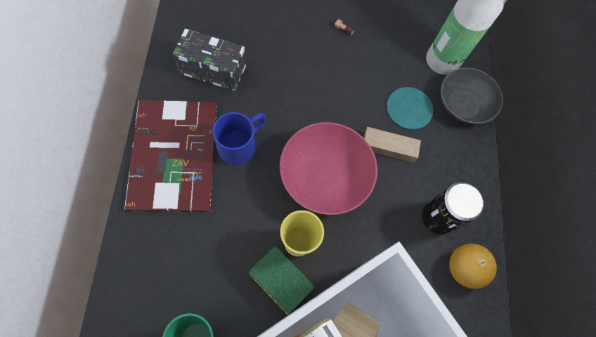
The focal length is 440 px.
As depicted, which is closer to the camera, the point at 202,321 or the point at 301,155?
the point at 202,321

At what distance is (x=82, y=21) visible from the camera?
0.838 m

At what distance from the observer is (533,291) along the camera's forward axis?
1.028 m

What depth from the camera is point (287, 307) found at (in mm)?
729

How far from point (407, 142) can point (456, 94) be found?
0.174m

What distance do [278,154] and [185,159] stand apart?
177 millimetres

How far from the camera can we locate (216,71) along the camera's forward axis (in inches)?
33.40

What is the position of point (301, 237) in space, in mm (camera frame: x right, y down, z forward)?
(7, 126, 802)

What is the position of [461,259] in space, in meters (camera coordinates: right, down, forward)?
(0.280, 0.156, 0.753)

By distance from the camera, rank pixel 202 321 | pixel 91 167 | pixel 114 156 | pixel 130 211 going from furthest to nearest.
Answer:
pixel 114 156
pixel 91 167
pixel 130 211
pixel 202 321

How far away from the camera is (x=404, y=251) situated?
0.587 m

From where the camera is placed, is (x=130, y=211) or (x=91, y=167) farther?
(x=91, y=167)

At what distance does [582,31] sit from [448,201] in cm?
55.5

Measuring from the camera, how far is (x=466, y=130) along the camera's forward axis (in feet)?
2.969

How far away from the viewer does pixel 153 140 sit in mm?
840

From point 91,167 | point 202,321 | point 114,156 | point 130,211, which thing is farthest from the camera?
point 114,156

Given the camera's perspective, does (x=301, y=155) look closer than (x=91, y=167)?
Yes

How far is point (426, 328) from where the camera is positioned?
2.123ft

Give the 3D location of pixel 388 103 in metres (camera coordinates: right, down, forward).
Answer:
(0.187, -0.134, 0.909)

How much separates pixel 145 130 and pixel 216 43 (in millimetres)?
216

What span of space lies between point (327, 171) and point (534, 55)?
68.3cm

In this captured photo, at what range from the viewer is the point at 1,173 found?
0.643 meters

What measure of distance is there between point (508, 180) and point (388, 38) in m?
0.539
